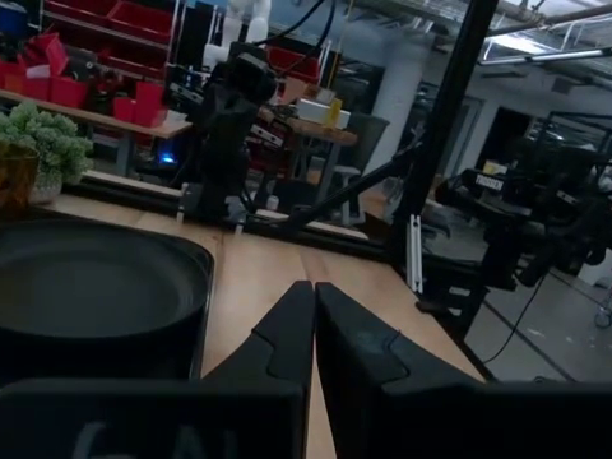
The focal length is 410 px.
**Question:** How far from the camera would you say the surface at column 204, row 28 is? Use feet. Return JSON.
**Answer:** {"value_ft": 12}

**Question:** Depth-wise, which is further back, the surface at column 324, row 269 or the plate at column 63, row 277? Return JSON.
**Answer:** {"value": "surface at column 324, row 269"}

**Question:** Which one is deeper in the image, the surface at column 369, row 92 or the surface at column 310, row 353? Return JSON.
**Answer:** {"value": "surface at column 369, row 92"}

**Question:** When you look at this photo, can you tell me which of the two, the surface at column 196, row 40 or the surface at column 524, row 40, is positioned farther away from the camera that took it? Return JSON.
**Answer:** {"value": "surface at column 524, row 40"}

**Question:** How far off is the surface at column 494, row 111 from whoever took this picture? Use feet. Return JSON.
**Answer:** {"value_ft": 16}

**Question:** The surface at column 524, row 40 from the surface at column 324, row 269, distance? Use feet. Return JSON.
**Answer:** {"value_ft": 17}

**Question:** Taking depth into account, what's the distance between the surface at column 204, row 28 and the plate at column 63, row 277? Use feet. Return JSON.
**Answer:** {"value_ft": 12}

